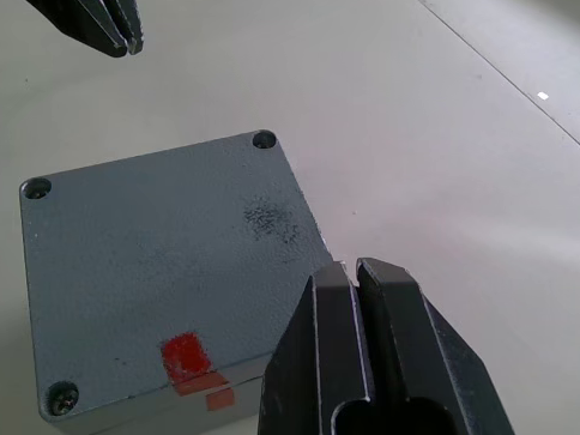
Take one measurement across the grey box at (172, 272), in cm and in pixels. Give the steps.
True size ≈ 8.5 cm
Edge pixels: (148, 155), (205, 428)
Apparent size = √((205 - 148)² + (428 - 155)²) = 279 px
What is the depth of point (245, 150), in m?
0.144
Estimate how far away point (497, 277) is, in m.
0.187
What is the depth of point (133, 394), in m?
0.104
